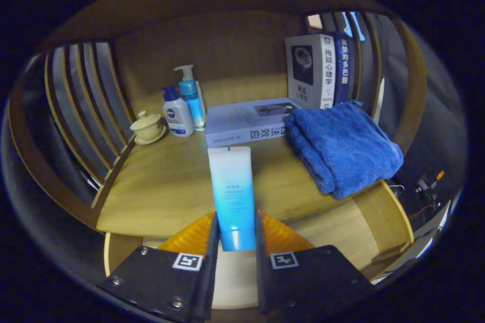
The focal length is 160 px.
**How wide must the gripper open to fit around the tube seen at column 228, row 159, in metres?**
0.033m.

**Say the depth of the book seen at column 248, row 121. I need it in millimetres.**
315mm.

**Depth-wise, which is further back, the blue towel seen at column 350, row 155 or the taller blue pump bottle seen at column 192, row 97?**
The taller blue pump bottle.

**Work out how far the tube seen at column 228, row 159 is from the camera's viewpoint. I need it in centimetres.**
12.7cm.

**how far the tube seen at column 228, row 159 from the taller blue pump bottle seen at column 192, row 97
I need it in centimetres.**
25.6cm.

